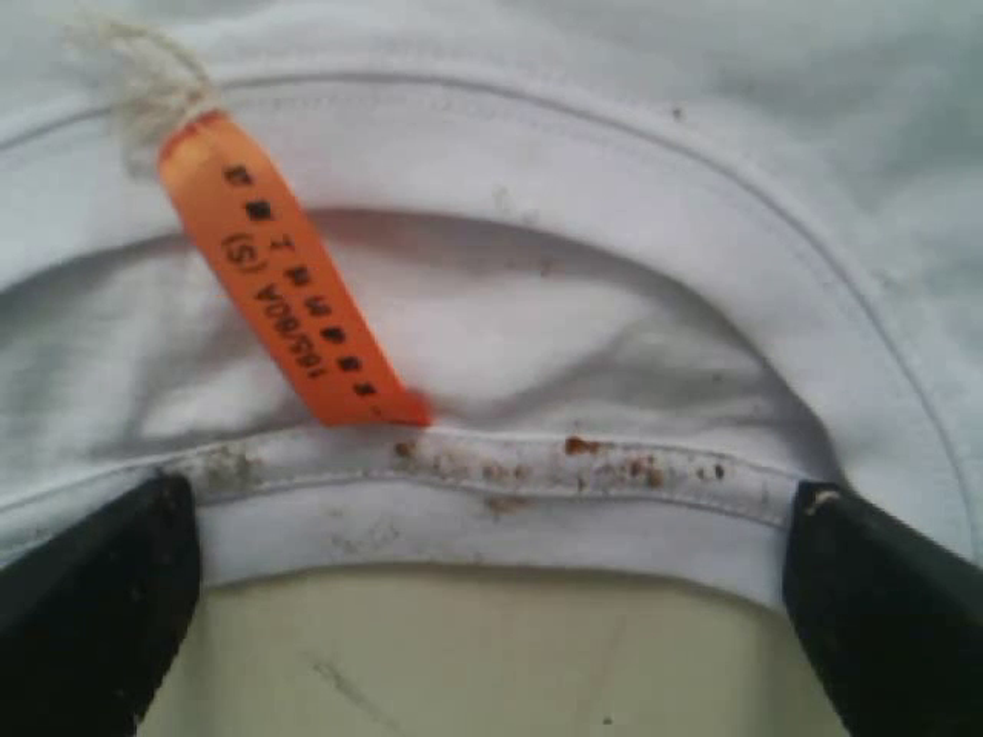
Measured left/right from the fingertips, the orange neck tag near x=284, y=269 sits 2.8 cm left.
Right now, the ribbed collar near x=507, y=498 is 0.6 cm from the gripper tips.
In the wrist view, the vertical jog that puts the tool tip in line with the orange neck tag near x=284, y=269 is 4.5 cm up.
